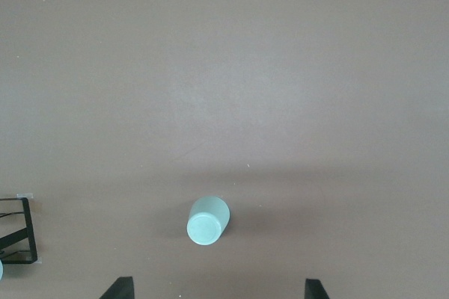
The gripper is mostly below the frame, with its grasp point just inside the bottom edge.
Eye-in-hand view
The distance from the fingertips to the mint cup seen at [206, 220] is 307 millimeters.
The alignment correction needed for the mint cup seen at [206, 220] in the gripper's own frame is 42 millimeters left and 40 millimeters down.
